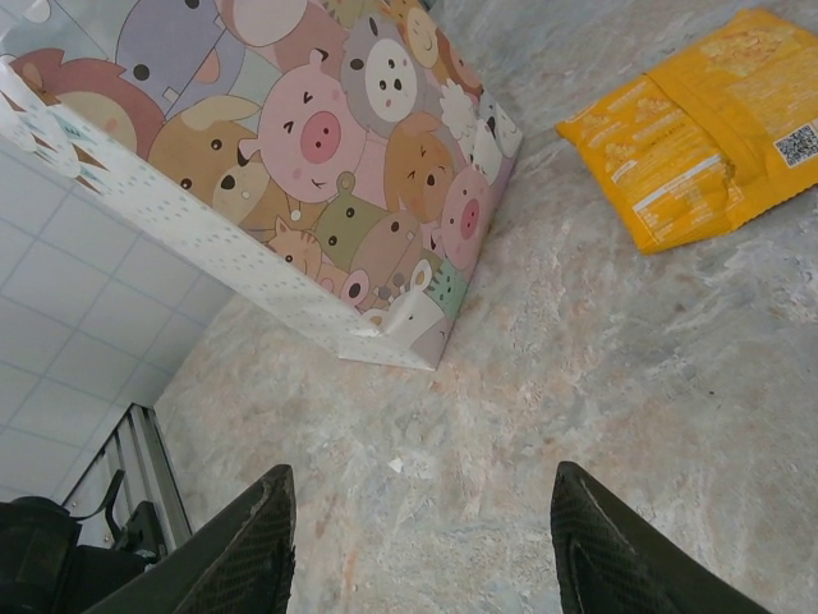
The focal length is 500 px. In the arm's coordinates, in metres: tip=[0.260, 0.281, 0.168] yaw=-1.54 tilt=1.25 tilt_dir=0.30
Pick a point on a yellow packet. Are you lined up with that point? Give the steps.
Yellow packet: pixel (706, 141)
Going straight down, the gripper lands at: (688, 606)
Gap right in the image ≈ 0.084 m
Gap up in the image ≈ 0.197 m
Image right, in the arm's axes = (cos(yaw), sin(yaw)) = (cos(-1.54), sin(-1.54)) = (0.031, -1.000)
Image up, in the arm's axes = (-sin(yaw), cos(yaw)) = (1.000, 0.031)
Move = gap right × image right + gap up × image up = 0.084 × (0.031, -1.000) + 0.197 × (1.000, 0.031) = (0.200, -0.078) m
Target = tip + move = (0.260, 0.281) + (0.200, -0.078) = (0.460, 0.203) m
Distance to move = √(0.200² + (-0.078)²) = 0.215 m
Lined up (within 0.02 m)? 0.215 ≥ 0.02, so no
